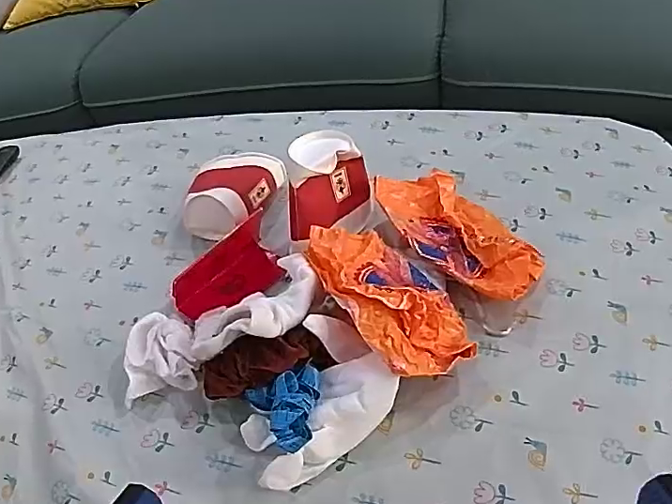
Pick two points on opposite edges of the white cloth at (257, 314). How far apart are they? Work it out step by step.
Physical size ≈ 9.4 cm
Edges: (195, 360), (314, 273)
Apparent size = √((314 − 195)² + (360 − 273)²) = 147 px
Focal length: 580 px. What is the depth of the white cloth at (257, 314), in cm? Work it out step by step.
Distance = focal length × physical size ÷ apparent size = 580 × 9.4 ÷ 147 = 37.1 cm
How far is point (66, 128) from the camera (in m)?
1.00
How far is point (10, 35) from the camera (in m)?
1.04
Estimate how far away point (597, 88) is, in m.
0.87
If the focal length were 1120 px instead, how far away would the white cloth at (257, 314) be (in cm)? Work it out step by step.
Distance = focal length × physical size ÷ apparent size = 1120 × 9.4 ÷ 147 = 71.6 cm
